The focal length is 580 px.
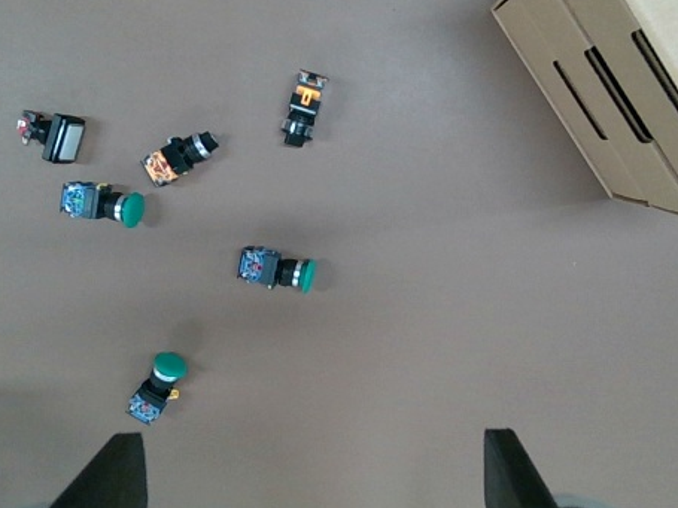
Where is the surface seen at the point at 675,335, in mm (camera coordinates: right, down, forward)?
(382, 93, 644)

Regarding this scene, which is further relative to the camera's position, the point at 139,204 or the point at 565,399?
the point at 565,399

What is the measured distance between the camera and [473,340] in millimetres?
654

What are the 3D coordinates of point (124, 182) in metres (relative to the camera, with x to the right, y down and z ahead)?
(-0.233, -0.078, 0.631)

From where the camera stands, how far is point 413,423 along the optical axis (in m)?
0.678

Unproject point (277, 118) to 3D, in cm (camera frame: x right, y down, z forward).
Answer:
(-6.5, -14.5, 61.1)

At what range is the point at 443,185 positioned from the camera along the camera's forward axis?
0.620 meters

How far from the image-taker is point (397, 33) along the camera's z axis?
1.932ft

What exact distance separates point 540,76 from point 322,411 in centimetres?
44.0

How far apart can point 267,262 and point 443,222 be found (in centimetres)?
19.5

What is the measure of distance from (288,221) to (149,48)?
233 millimetres

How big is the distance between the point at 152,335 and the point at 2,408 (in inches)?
8.12

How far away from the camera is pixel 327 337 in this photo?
2.164 ft

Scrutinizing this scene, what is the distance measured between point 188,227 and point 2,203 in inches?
8.19

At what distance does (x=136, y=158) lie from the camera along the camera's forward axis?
24.61 inches

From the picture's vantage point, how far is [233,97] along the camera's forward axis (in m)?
0.608

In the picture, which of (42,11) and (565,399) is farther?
(565,399)

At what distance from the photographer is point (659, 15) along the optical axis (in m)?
0.344

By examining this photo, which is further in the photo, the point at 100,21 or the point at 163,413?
the point at 163,413

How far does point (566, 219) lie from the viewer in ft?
2.041

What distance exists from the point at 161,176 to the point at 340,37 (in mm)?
236
